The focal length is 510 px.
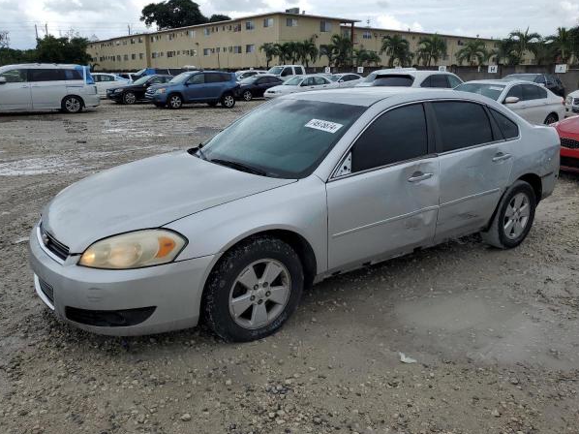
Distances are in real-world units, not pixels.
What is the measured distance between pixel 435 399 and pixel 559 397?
0.70 m

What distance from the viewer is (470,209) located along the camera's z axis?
4.33 m

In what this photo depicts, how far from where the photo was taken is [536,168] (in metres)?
4.87

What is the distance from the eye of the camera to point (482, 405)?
2.76 metres

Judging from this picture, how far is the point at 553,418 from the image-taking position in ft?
8.74

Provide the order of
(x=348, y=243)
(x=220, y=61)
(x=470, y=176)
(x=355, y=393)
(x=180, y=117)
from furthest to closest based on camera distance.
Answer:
(x=220, y=61) → (x=180, y=117) → (x=470, y=176) → (x=348, y=243) → (x=355, y=393)

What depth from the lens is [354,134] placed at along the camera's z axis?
12.0 feet

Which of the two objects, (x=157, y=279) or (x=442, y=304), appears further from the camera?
(x=442, y=304)

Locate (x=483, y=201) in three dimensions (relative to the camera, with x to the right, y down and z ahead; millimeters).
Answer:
(1688, -139, 4427)

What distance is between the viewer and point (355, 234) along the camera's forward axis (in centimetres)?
360

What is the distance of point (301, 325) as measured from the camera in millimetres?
3569

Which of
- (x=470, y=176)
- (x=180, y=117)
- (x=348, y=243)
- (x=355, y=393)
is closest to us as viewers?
(x=355, y=393)

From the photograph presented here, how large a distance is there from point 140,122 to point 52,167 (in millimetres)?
7636

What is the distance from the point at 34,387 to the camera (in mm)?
2879

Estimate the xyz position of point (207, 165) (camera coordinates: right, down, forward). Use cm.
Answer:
(-62, -39, 387)

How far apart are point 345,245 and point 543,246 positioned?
8.69 ft

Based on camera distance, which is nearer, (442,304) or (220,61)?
(442,304)

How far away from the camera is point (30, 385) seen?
2.90 m

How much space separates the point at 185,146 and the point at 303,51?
1668 inches

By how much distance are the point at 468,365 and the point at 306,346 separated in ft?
3.28

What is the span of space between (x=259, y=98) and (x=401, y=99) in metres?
24.8

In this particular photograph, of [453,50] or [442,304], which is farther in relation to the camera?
[453,50]

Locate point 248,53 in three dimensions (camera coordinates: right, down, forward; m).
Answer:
(-4.78, -18.98, 59.50)
